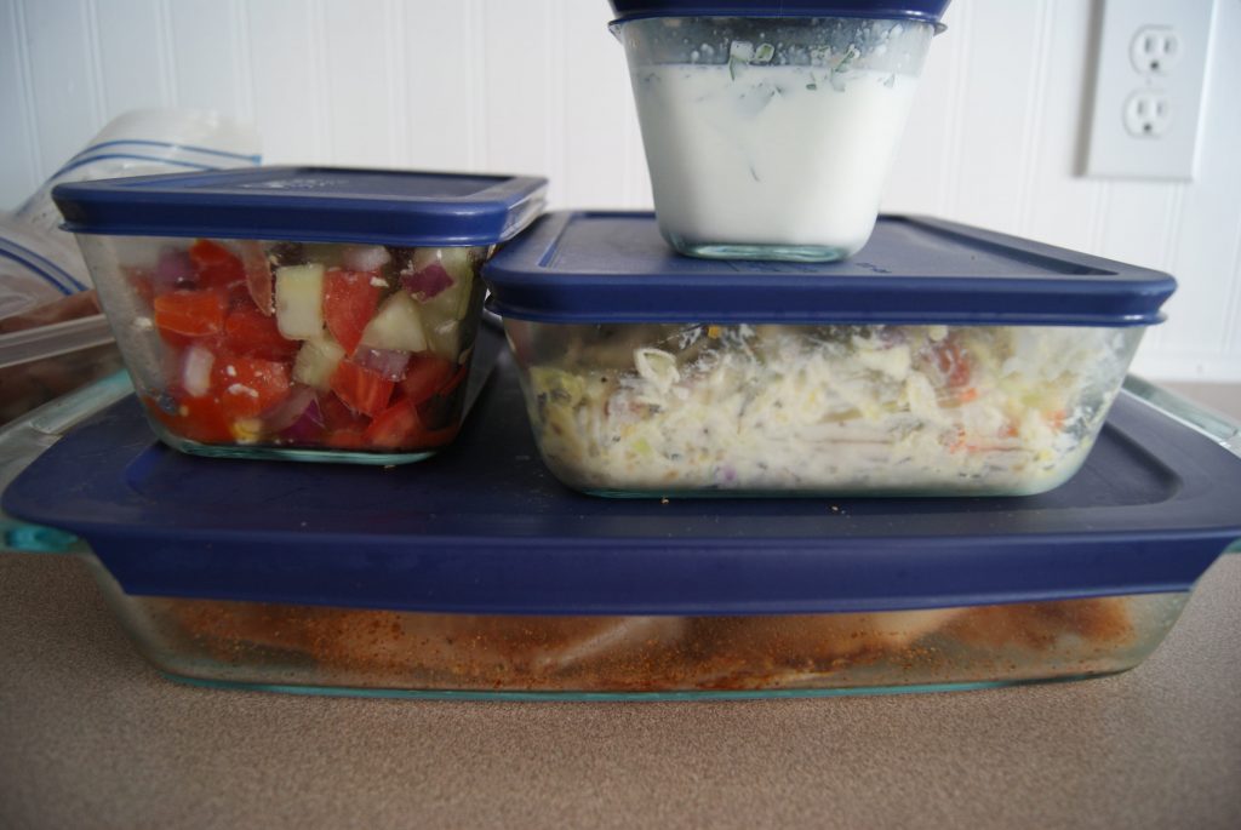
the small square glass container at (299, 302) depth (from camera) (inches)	13.3
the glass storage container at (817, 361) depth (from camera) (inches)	12.7
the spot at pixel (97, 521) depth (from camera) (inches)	11.9
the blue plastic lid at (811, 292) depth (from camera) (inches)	12.2
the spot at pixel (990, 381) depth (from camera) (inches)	12.9
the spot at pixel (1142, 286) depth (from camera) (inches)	12.5
